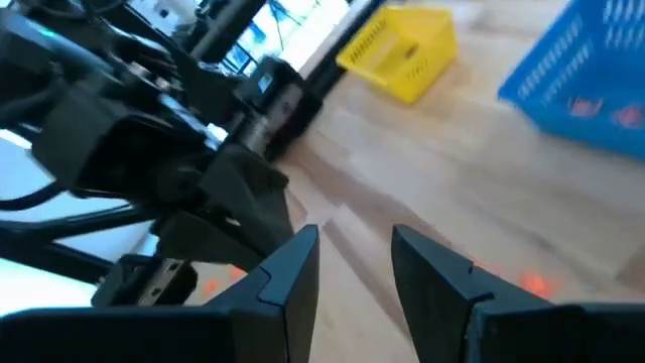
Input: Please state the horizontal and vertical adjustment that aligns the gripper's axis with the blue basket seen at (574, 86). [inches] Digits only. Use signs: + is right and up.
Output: (8.0, 1.4)
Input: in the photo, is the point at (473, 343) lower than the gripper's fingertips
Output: yes
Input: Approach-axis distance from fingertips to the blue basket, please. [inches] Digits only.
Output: 7.8
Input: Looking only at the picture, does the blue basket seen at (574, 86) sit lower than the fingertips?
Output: no
